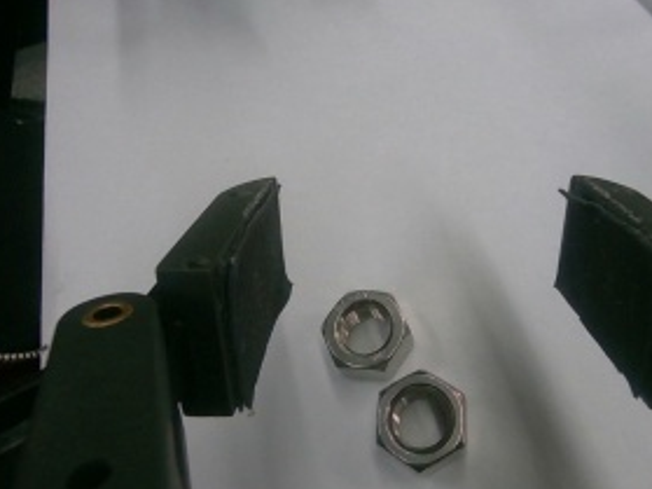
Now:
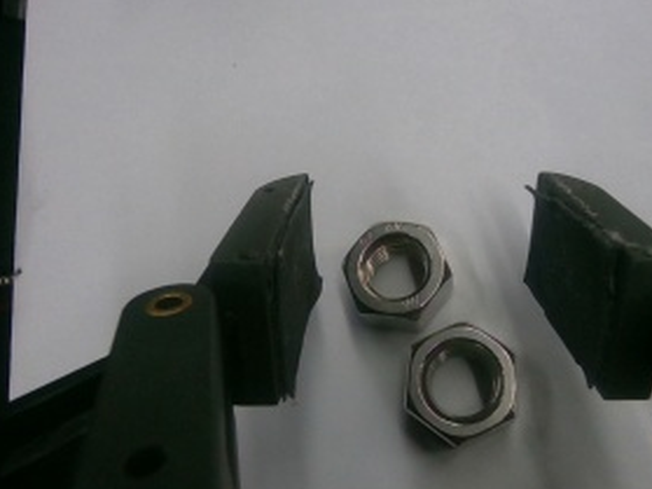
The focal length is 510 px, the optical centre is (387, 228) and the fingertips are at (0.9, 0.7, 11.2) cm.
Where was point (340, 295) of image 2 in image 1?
[321, 354]
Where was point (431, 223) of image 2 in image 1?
[397, 289]
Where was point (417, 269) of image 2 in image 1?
[384, 330]
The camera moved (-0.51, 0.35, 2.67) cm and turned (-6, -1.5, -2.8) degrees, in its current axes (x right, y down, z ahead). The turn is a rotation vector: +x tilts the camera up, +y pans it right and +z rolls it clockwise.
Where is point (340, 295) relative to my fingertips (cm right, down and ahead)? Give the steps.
Match in image 1: (321, 354)
Lens distortion: small
Corrected for the turn = (321, 354) rotated by (6, 1.5, 2.8) degrees = (331, 295)
Parallax in x = 331 - 340 = -9 px, too small to triangulate
Depth ≈ 11.8 cm
Right of the camera = (x - centre x) * depth / focal length = (340 - 387) * 11.8 / 510 = -1.1 cm
Down from the camera = (y - centre y) * depth / focal length = (295 - 228) * 11.8 / 510 = 1.6 cm
From the fingertips = (right, down, depth) - fingertips = (-1.1, 1.6, 11.8) - (0.9, 0.7, 11.2) = (-2.0, 0.9, 0.6) cm
Between the fingers? maybe
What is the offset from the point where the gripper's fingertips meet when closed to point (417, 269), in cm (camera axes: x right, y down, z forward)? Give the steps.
Match in image 1: (384, 330)
Lens distortion: small
Corrected for the turn = (384, 330) rotated by (6, 1.5, 2.8) degrees = (394, 275)
Parallax in x = 394 - 417 = -23 px
Pixels from centre = 394 - 387 = 7 px
Depth = (focal length * move right - pixels from centre * move ahead) / parallax = (510 * (-0.51) - 7 * 2.67) / (-23) = (-260.1 - 18.69) / (-23) = -278.79 / (-23) = 12.1 cm
Right of the camera = (x - centre x) * depth / focal length = (417 - 387) * 12.1 / 510 = 0.7 cm
Down from the camera = (y - centre y) * depth / focal length = (269 - 228) * 12.1 / 510 = 1.0 cm
From the fingertips = (right, down, depth) - fingertips = (0.7, 1.0, 12.1) - (0.9, 0.7, 11.2) = (-0.2, 0.3, 0.9) cm
Between the fingers? maybe
